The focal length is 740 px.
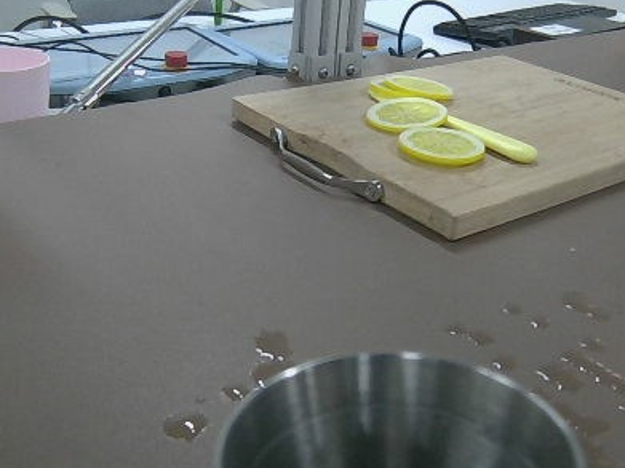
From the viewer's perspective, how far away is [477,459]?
0.749 ft

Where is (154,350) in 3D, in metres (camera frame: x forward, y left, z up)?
(0.320, 0.068, -0.050)

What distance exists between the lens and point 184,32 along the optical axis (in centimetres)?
110.1

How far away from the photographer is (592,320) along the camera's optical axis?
1.197 ft

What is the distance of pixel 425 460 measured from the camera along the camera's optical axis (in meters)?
0.23

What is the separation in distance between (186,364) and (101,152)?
24.4 cm

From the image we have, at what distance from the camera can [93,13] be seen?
6.706ft

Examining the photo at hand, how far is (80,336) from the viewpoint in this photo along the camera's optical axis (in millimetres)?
325

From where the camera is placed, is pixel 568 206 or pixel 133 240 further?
pixel 568 206

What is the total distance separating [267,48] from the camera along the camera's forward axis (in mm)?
1079

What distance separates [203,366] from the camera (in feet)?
1.03

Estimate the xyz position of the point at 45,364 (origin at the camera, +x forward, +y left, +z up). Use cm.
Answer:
(30.7, 11.0, -5.4)

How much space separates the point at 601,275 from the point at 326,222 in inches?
6.16

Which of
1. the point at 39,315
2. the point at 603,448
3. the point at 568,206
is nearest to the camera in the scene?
the point at 603,448

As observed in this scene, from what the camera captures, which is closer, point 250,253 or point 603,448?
point 603,448

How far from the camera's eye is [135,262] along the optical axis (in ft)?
1.26

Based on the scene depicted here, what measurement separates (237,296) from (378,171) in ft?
0.48

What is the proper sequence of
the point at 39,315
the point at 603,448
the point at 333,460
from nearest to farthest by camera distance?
1. the point at 333,460
2. the point at 603,448
3. the point at 39,315

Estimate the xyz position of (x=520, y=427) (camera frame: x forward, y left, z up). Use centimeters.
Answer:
(22.3, -6.3, -5.9)

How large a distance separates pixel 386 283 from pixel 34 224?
0.20m

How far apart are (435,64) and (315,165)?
0.974ft

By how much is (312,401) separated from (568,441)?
76 mm

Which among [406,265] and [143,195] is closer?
[406,265]
